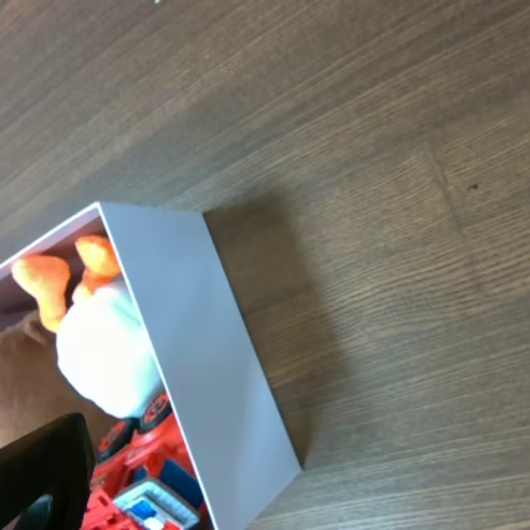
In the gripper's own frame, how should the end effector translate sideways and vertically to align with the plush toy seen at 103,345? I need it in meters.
0.137 m to the left, then 0.091 m down
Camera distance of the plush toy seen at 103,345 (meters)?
0.283 m
